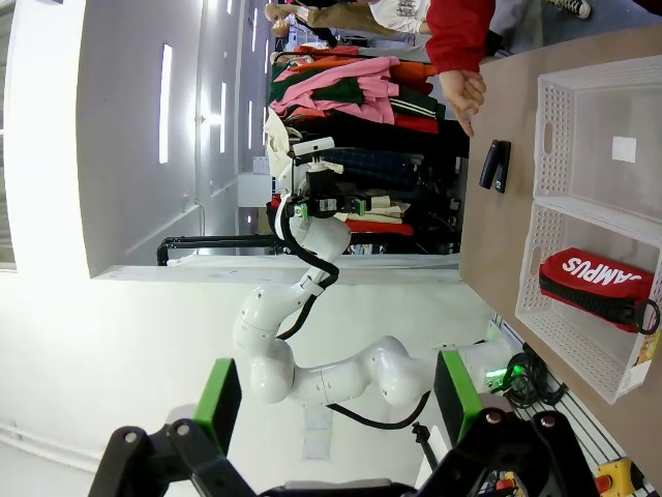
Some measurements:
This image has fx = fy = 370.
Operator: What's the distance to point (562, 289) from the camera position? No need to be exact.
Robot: The camera is 455 mm from point (562, 289).
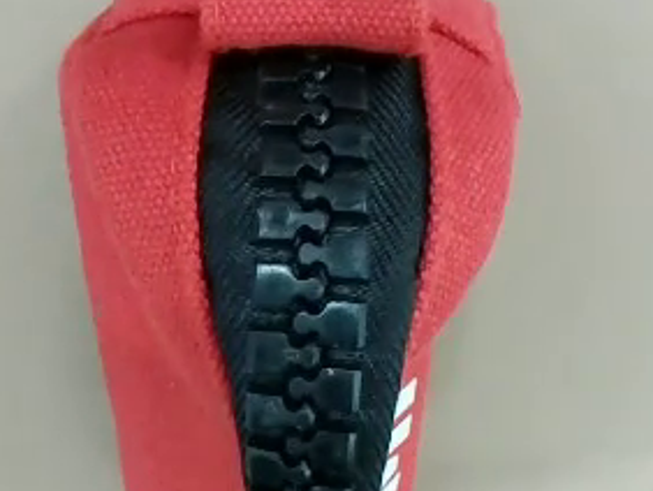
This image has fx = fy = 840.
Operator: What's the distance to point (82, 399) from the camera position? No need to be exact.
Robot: The camera is 232 mm from point (82, 399).
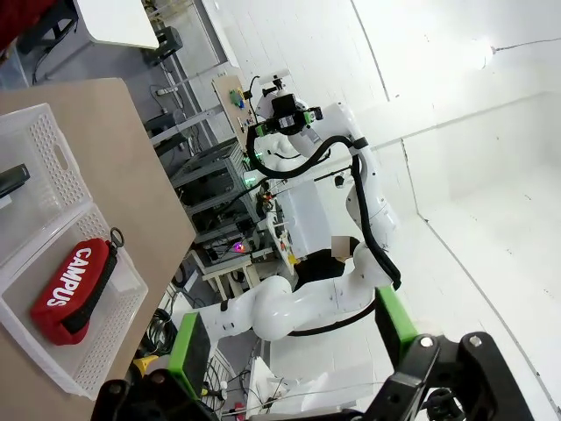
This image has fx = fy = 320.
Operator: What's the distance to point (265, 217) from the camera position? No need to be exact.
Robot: The camera is 2744 mm from point (265, 217).
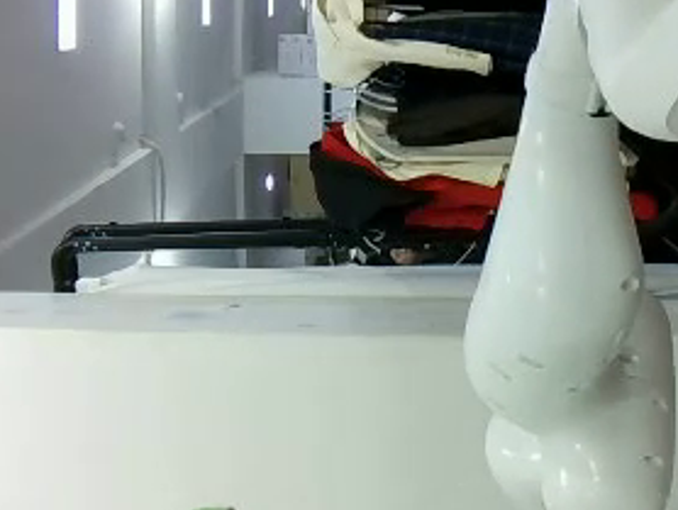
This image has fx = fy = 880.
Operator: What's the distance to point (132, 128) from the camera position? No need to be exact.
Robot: The camera is 3992 mm from point (132, 128).
